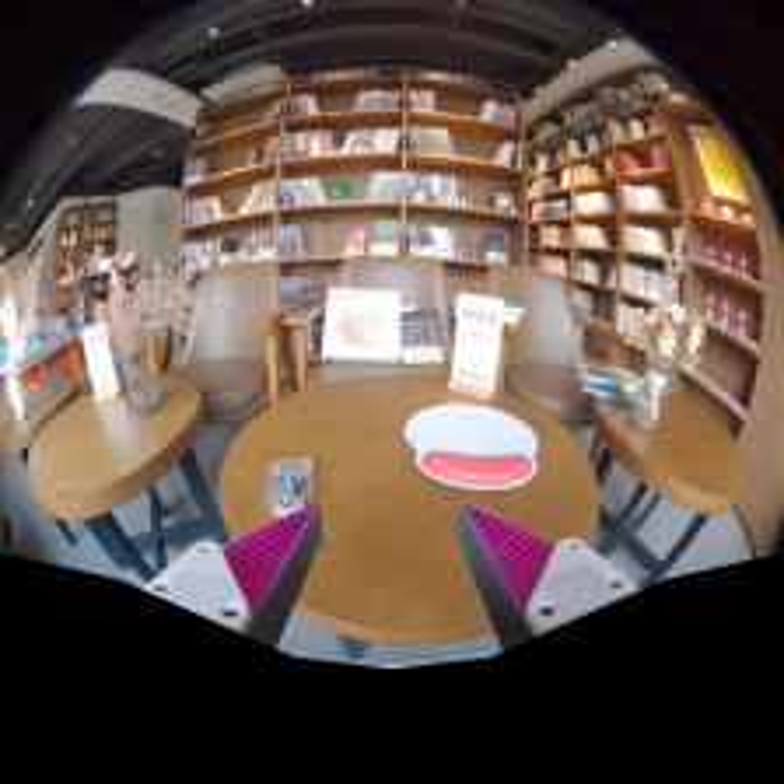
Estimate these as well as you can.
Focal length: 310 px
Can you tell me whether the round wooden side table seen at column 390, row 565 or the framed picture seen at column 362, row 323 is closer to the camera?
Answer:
the round wooden side table
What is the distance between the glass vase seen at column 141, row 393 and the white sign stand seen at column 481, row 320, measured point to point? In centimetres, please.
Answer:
76.8 cm
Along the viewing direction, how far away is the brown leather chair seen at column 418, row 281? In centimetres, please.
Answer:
123.2 cm
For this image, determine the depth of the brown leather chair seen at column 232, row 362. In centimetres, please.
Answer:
114.2 cm
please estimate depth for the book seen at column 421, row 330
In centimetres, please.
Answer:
117.7 cm
